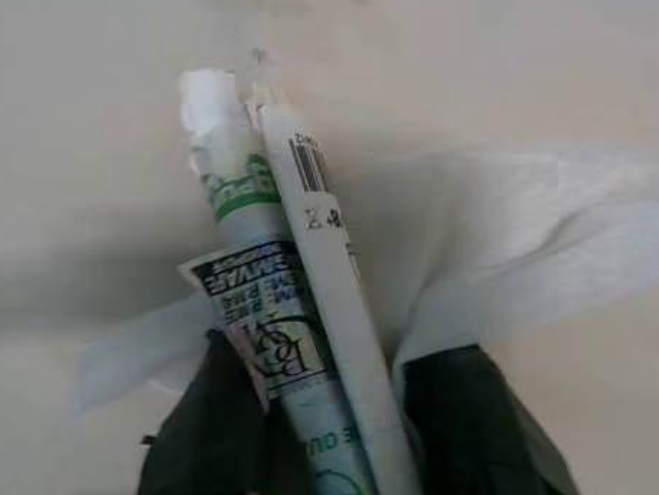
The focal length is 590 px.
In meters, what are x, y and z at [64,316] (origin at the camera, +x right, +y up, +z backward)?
(-0.045, -0.012, -0.097)

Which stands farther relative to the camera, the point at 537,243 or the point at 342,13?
the point at 342,13

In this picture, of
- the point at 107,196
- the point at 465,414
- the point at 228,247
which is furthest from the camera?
the point at 107,196

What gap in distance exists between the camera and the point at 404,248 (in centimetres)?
9.9

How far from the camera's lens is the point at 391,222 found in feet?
0.33

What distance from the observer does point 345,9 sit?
0.429ft

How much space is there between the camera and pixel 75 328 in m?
0.10

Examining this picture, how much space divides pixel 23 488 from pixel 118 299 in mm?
33

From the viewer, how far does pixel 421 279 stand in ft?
0.31

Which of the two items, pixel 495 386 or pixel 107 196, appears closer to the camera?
pixel 495 386

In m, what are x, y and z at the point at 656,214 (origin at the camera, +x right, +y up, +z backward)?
(0.050, 0.005, -0.095)

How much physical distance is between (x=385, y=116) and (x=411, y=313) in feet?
0.16

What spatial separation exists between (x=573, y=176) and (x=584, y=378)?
0.03 m

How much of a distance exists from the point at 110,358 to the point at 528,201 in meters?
0.07

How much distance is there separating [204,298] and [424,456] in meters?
0.04

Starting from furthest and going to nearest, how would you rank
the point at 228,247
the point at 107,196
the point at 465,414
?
1. the point at 107,196
2. the point at 228,247
3. the point at 465,414

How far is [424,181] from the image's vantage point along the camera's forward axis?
0.10m

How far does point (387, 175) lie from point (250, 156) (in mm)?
25

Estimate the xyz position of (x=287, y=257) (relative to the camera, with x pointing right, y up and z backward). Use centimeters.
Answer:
(-0.6, -0.2, -8.7)

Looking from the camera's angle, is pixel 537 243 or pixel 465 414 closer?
pixel 465 414

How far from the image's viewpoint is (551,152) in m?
0.10

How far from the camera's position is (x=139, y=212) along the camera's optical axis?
11.2 cm

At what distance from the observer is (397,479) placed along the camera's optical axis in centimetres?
7.4
